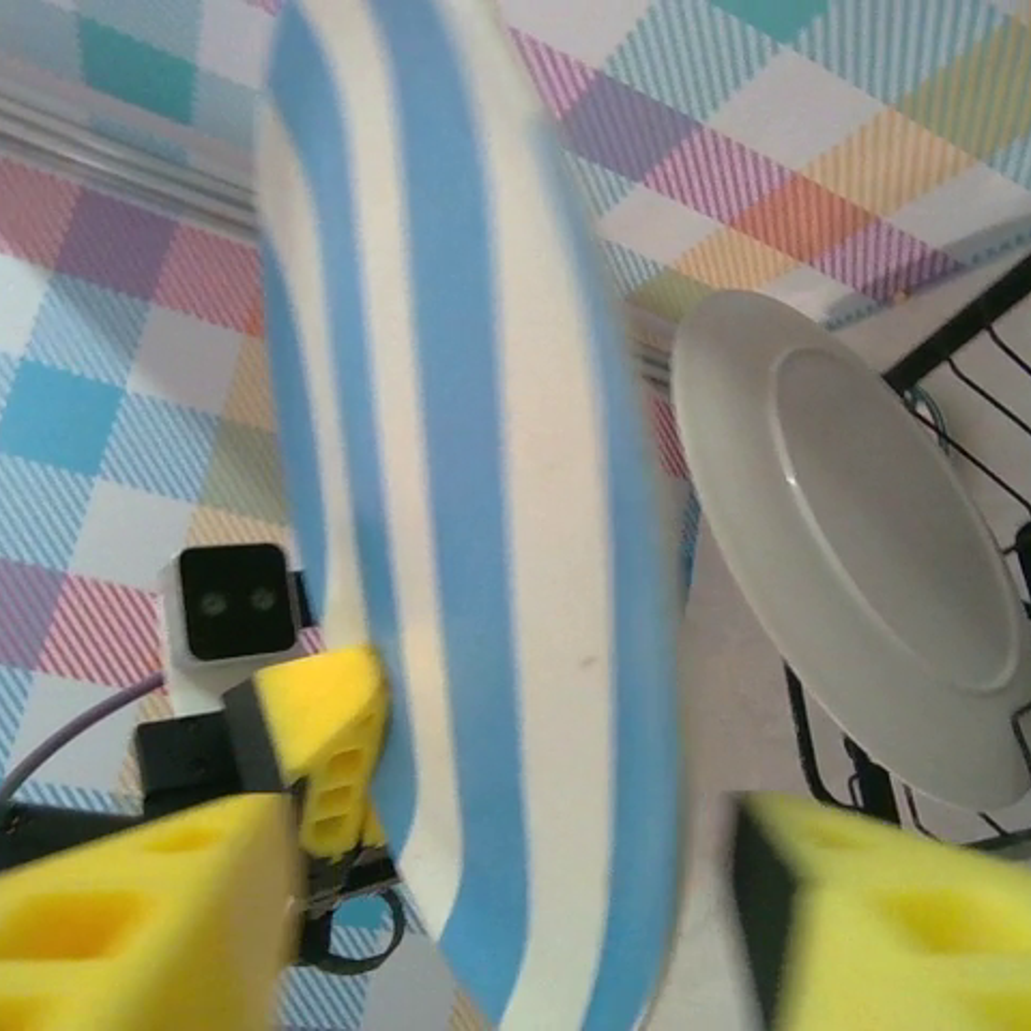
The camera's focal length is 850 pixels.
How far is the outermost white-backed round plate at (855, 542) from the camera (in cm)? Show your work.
Real span ~ 18.8 cm
Edge pixels: (704, 300), (1012, 799)
Span in the image = sqrt((1012 - 704)**2 + (799 - 300)**2) = 586 px
Distance = focal length * real span / span in the image = 850 * 18.8 / 586 = 27.3 cm
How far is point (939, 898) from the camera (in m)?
0.070
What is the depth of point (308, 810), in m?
0.222
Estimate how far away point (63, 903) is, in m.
0.070
